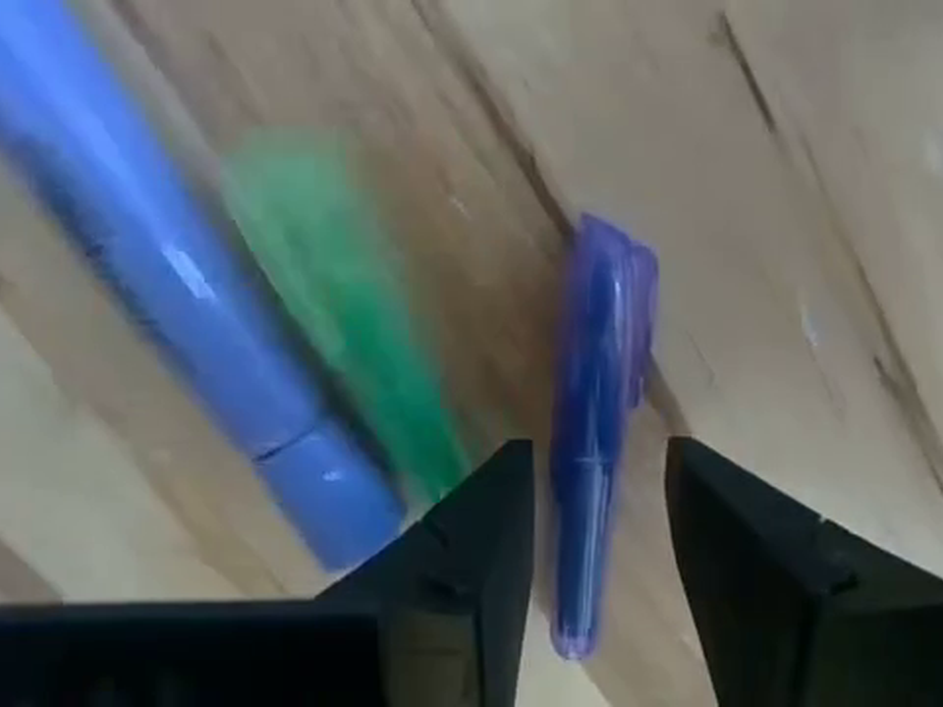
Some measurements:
The gap between the jaw tips and the purple marker is about 1.0 cm.
